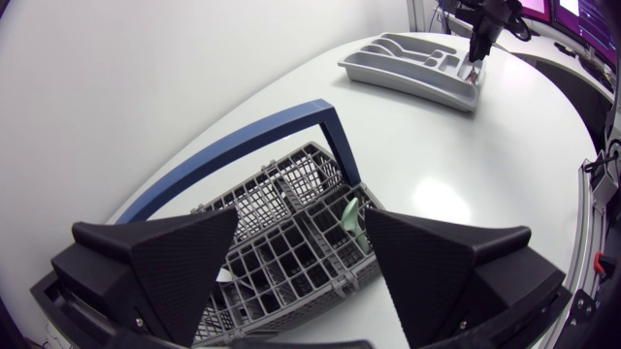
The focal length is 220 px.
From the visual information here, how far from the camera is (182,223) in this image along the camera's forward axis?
64 mm

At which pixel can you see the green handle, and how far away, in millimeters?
(351, 218), 158 millimeters

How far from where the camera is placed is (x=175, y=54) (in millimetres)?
464

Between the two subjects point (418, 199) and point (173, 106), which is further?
point (173, 106)

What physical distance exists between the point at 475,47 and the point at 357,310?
0.489 meters

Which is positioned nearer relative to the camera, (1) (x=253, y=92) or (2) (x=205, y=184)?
(2) (x=205, y=184)

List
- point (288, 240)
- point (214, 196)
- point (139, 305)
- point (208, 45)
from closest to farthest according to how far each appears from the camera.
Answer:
point (139, 305), point (288, 240), point (214, 196), point (208, 45)

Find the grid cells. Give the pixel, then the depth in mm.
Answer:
(290,241), 177 mm

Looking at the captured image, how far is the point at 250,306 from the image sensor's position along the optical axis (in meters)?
0.150

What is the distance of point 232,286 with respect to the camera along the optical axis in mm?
165

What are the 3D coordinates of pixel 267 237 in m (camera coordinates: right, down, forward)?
(-0.030, 0.069, 0.181)

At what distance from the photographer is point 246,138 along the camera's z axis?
0.121 m

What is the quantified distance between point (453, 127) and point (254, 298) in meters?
0.422

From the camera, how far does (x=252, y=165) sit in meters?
0.439

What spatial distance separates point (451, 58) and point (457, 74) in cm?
10.6

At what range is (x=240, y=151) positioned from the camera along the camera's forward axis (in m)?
0.120

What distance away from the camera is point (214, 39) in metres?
0.516

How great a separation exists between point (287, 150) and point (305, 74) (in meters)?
0.341

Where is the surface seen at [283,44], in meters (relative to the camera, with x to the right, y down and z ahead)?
(-0.059, -0.381, 0.664)
